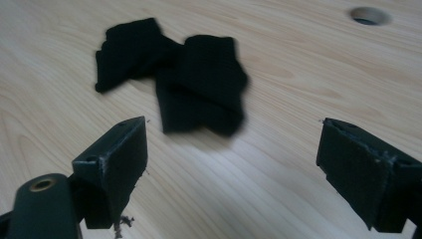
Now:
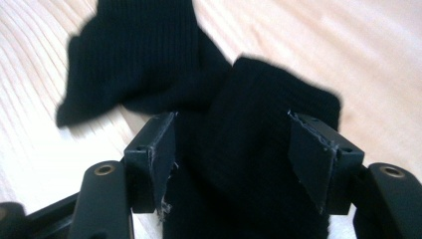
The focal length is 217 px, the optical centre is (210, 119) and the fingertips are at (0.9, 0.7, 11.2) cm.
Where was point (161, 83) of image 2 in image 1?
[147, 58]
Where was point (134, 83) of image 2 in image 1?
[133, 63]
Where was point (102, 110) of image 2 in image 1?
[119, 80]
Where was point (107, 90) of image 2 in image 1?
[120, 70]
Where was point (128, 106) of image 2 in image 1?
[133, 76]
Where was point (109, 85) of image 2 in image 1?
[121, 68]
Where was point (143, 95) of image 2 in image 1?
[139, 67]
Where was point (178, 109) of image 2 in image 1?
[158, 66]
